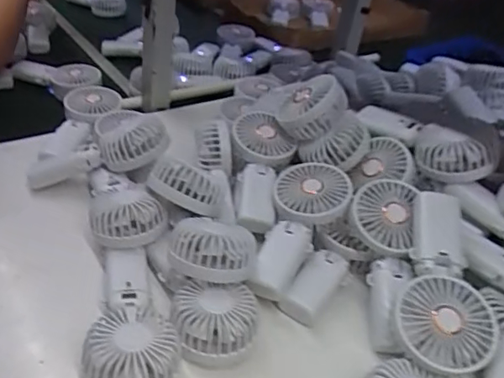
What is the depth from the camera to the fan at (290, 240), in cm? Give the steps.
Opposite edges: (338, 168), (250, 288)
True span across the view: about 16.7 cm
Apparent span = sqrt((338 - 250)^2 + (288 - 168)^2) = 149 px
Focal length: about 510 px
Depth = focal length * true span / apparent span = 510 * 16.7 / 149 = 57.2 cm
